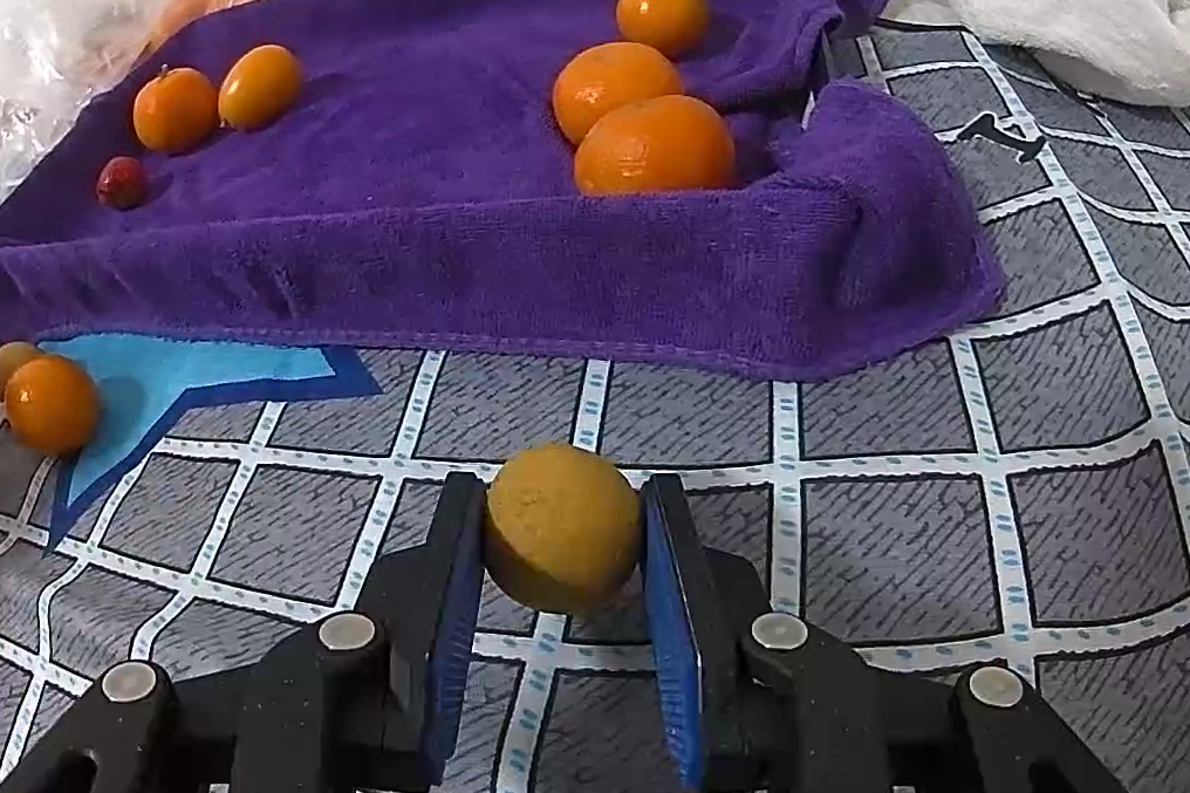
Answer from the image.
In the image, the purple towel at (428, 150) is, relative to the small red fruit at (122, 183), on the right.
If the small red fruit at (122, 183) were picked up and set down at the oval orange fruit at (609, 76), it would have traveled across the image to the right.
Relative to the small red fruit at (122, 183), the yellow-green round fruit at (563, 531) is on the right in the image.
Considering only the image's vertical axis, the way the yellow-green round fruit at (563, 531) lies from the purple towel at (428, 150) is down.
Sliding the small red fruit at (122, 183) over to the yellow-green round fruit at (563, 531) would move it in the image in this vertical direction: down.
